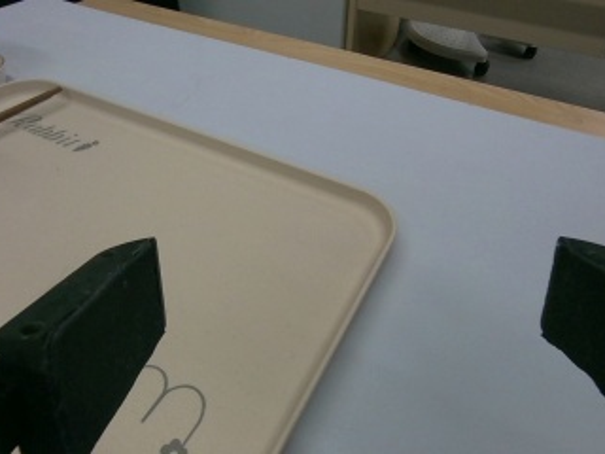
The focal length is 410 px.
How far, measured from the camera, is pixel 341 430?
0.606 feet

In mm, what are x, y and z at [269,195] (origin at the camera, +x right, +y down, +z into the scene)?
(-23, -22, 291)

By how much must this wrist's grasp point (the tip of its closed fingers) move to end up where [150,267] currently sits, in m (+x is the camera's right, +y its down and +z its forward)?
(-0.042, 0.002, -0.030)

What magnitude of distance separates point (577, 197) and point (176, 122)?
315 mm

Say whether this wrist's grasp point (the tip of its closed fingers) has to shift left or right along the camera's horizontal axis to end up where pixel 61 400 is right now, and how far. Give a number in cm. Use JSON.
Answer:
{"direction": "left", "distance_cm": 4.6}

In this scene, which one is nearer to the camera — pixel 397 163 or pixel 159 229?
pixel 159 229

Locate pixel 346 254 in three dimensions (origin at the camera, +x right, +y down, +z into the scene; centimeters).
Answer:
(2.8, 1.7, 25.4)

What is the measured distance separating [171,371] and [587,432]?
197mm

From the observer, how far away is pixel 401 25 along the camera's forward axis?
1.85m

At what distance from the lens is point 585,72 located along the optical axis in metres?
1.72

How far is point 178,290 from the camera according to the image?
0.24 meters

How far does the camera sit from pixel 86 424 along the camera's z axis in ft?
0.20

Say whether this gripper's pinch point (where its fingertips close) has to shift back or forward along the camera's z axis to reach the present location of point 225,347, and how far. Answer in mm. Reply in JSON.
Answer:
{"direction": "forward", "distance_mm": 100}

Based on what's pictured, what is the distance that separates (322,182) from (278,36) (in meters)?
0.34

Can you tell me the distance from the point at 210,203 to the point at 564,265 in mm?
233

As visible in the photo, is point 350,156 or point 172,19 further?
point 172,19

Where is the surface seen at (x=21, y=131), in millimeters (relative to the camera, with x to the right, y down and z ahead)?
(-232, -79, 344)

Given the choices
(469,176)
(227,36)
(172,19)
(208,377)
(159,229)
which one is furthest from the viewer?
(172,19)

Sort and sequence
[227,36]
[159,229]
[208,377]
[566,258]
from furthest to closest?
[227,36]
[159,229]
[208,377]
[566,258]

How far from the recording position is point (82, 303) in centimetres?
6.3

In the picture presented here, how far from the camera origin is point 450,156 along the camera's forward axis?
32.9 cm

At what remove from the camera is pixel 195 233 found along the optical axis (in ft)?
0.87

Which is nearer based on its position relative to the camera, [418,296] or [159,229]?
[418,296]

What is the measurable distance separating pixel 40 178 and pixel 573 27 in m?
1.38

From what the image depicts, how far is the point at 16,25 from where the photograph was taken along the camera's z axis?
1.659 feet

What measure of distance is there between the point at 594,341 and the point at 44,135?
38.7 cm

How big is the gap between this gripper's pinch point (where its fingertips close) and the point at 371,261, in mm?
141
